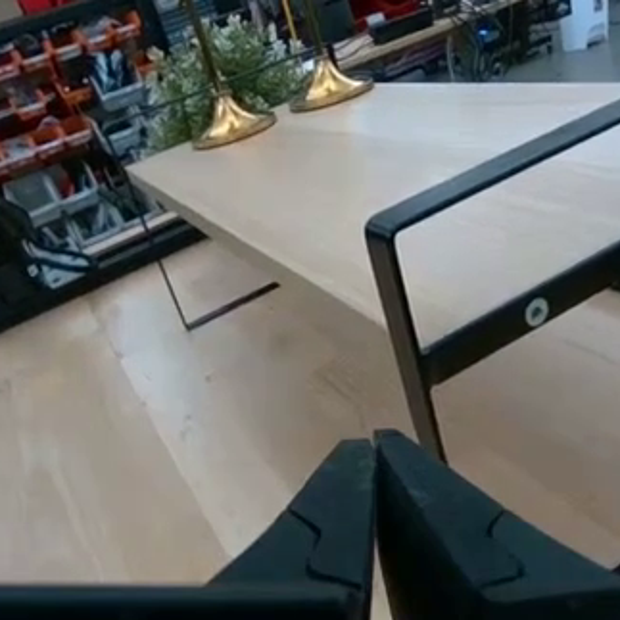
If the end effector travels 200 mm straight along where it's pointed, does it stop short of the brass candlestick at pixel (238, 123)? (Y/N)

Y.

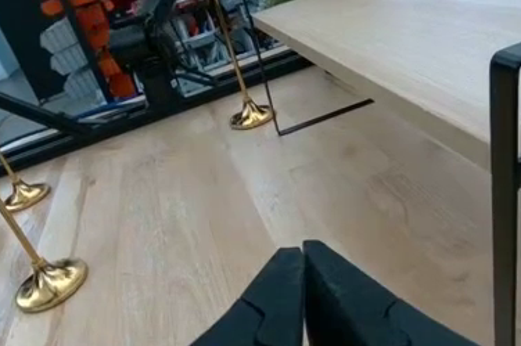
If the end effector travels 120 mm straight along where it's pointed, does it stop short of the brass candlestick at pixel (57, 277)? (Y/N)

Y.

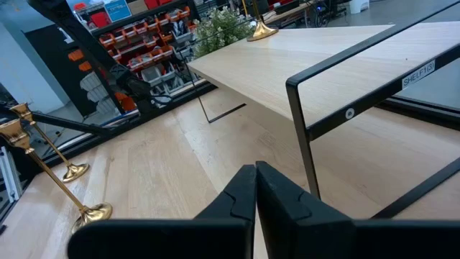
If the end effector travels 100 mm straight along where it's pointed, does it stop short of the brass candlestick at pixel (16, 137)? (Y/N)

Y.

